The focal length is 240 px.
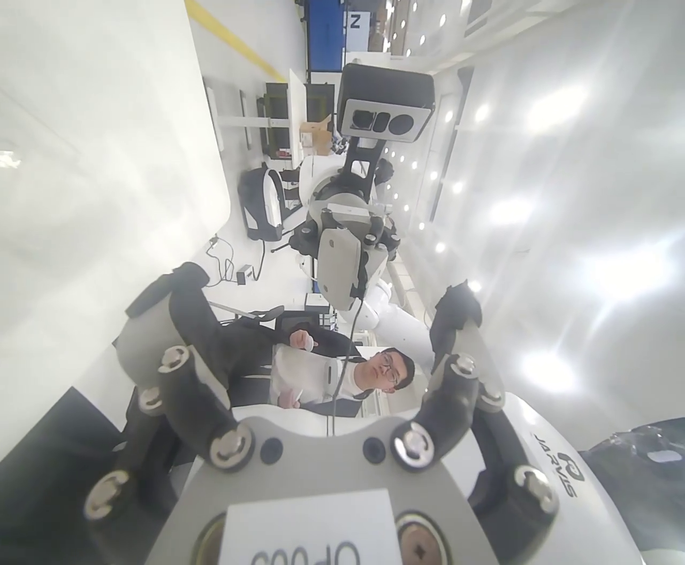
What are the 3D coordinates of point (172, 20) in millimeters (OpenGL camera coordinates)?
(-243, 402, -368)

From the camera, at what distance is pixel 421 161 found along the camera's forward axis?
5.911 m

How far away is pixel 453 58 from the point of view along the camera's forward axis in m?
4.689

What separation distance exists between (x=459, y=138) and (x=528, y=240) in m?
2.660

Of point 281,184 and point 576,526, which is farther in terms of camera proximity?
point 281,184

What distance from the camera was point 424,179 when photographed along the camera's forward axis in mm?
5845

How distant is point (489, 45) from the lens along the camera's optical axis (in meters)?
4.222

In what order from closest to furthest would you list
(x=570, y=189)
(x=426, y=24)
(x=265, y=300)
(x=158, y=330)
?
(x=158, y=330), (x=265, y=300), (x=570, y=189), (x=426, y=24)

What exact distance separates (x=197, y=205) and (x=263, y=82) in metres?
3.223

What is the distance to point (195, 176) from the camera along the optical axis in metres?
0.442

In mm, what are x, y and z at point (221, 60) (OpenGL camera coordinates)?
(-847, 1726, -1867)

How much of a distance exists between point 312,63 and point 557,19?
391.7cm

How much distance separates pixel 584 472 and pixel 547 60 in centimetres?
567.8

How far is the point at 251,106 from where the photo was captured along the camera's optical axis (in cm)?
244.9

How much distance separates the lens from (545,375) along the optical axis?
3545 millimetres

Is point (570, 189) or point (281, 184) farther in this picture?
point (570, 189)

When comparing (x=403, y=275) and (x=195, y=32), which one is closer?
(x=195, y=32)

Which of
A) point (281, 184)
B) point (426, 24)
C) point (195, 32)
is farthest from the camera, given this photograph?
point (426, 24)

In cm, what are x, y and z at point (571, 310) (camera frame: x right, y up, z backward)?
(335.7, -40.6, -330.6)

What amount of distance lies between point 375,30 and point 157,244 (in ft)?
22.492

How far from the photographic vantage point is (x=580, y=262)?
3.230m

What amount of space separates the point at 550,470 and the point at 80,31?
2.460ft

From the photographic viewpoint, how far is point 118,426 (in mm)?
638
